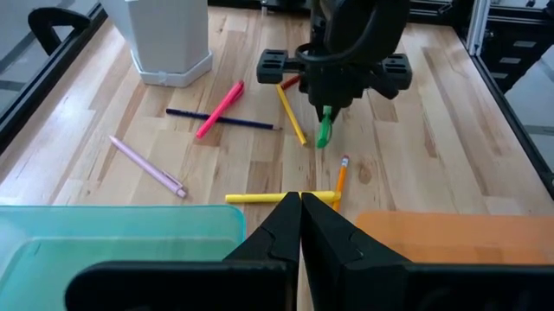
Query: Seen in this image, does the gripper lie left or right of the pale pink pen @ (145, 166)?
Result: right
Query: Is my hand over to the left of the dark blue pencil @ (223, 120)?
Result: No.
Query: The yellow-orange pencil @ (291, 114) is where the pale pink pen @ (145, 166) has to end up. Which way does it move, left or right?
Result: right
